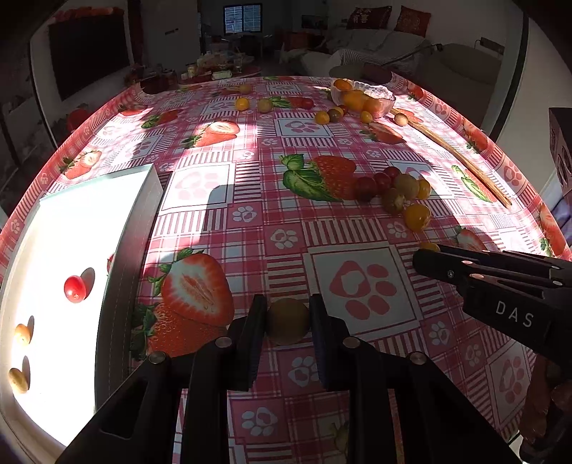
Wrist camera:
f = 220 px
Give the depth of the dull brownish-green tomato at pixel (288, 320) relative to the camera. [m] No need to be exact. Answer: 0.11
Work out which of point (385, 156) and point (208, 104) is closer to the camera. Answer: point (385, 156)
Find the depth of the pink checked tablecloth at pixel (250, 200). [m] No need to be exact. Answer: 0.19
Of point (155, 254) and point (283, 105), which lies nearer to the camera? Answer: point (155, 254)
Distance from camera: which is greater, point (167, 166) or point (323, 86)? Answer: point (323, 86)
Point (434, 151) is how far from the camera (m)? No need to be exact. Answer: 0.28
